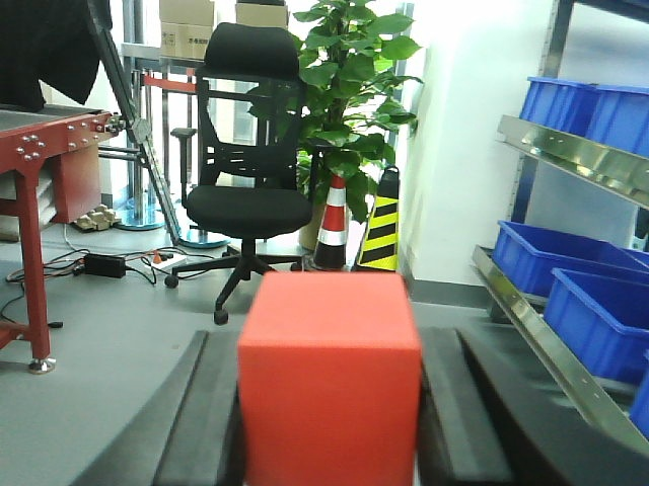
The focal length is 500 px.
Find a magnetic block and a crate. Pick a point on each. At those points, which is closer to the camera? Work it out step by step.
Magnetic block: pixel (330, 348), depth ≈ 8.3 cm
Crate: pixel (558, 103), depth ≈ 159.8 cm
Compare the depths: 8.3 < 159.8
Closer to the camera: magnetic block
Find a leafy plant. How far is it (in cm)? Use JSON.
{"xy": [352, 46], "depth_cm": 244.3}
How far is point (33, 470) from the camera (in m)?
1.28
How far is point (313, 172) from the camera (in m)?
2.24
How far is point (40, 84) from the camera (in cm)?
173.8
